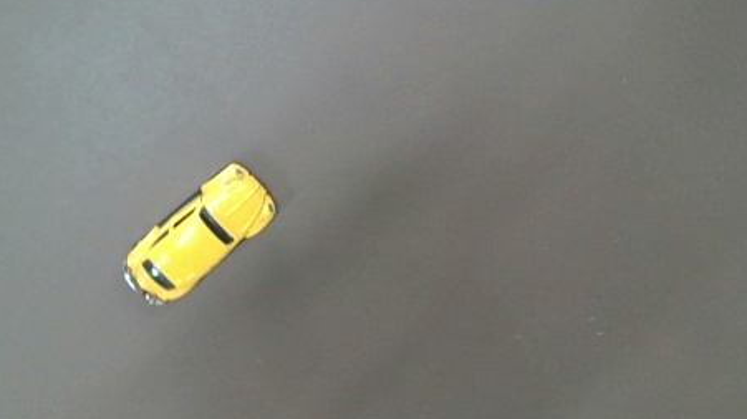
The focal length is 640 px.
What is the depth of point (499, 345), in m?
0.501
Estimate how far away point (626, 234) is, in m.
0.497
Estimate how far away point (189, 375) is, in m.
0.468
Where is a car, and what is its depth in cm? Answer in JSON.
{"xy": [199, 232], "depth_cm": 41.6}
